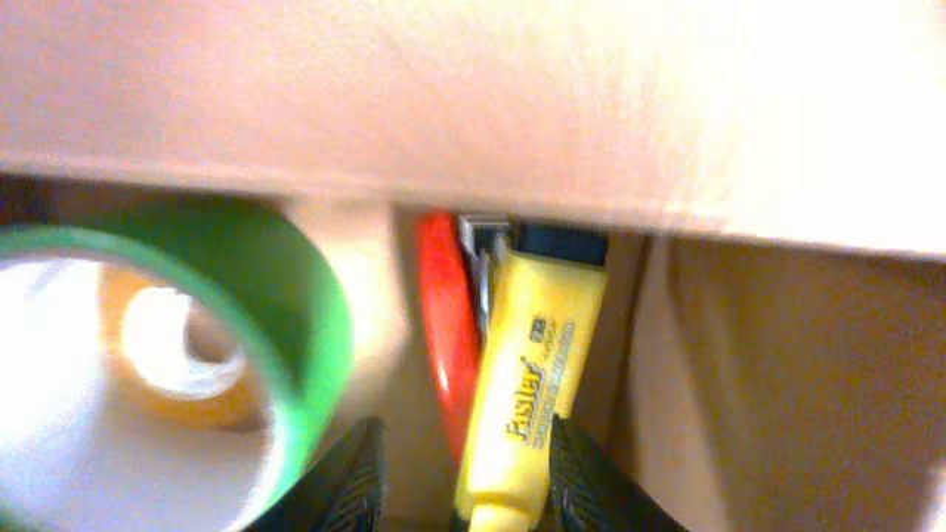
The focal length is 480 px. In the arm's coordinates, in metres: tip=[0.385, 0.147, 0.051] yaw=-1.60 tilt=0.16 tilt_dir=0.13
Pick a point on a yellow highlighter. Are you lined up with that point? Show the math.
Yellow highlighter: pixel (550, 288)
Where the gripper would land: (471, 367)
Gap right in the image ≈ 0.017 m
Gap up in the image ≈ 0.025 m
Image right, in the arm's axes = (cos(yaw), sin(yaw)) = (cos(-1.60), sin(-1.60)) = (-0.029, -1.000)
Image up, in the arm's axes = (-sin(yaw), cos(yaw)) = (1.000, -0.029)
Move = gap right · image right + gap up · image up = 0.017 · (-0.029, -1.000) + 0.025 · (1.000, -0.029) = (0.025, -0.018) m
Target = tip + move = (0.385, 0.147) + (0.025, -0.018) = (0.410, 0.129) m
Length of the move = √(0.025² + (-0.018)²) = 0.031 m
Lined up (within 0.02 m)? 0.031 ≥ 0.02, so no
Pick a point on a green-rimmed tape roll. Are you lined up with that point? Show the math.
Green-rimmed tape roll: pixel (215, 244)
Where the gripper would land: (471, 367)
Gap right in the image ≈ -0.061 m
Gap up in the image ≈ 0.033 m
Image right, in the arm's axes = (cos(yaw), sin(yaw)) = (cos(-1.60), sin(-1.60)) = (-0.029, -1.000)
Image up, in the arm's axes = (-sin(yaw), cos(yaw)) = (1.000, -0.029)
Move = gap right · image right + gap up · image up = -0.061 · (-0.029, -1.000) + 0.033 · (1.000, -0.029) = (0.035, 0.060) m
Target = tip + move = (0.385, 0.147) + (0.035, 0.060) = (0.420, 0.207) m
Length of the move = √(0.035² + 0.060²) = 0.069 m
Lined up (within 0.02 m)? 0.069 ≥ 0.02, so no
